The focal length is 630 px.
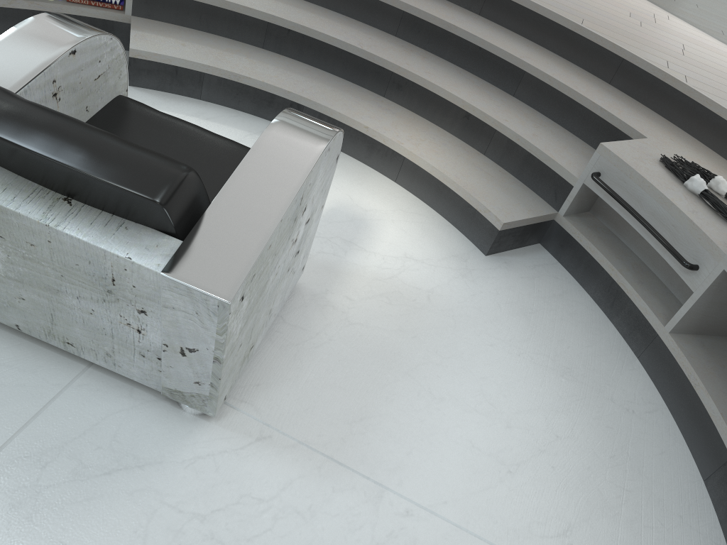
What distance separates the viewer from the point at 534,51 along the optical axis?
3128mm

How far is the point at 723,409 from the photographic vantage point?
199 centimetres

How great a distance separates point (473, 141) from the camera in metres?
2.88

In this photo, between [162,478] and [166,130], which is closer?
[162,478]

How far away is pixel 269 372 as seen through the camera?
179 centimetres

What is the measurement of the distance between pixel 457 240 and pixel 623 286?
0.66 m

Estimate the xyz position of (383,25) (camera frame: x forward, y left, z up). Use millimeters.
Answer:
(3207, -103, 1161)

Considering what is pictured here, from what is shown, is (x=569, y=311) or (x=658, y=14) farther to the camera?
(x=658, y=14)

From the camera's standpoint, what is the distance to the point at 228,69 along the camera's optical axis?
9.09ft

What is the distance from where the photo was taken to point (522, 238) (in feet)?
8.67

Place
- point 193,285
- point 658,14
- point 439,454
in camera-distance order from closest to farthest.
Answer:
point 193,285 < point 439,454 < point 658,14

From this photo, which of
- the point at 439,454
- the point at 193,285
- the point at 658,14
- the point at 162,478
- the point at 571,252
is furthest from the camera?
the point at 658,14

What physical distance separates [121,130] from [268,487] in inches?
40.5

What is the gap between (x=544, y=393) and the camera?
205cm

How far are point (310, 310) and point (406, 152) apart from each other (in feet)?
3.22

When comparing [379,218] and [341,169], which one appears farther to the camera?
[341,169]

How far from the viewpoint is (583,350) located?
228 centimetres

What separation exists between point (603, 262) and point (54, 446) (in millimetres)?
2010

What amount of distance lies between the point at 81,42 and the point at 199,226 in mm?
647

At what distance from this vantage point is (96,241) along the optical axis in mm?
1239

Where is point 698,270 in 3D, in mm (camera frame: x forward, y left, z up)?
(2125, -1131, -58)

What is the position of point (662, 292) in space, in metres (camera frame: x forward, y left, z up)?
(2.42, -1.15, -0.15)

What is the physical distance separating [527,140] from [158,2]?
1.78 m
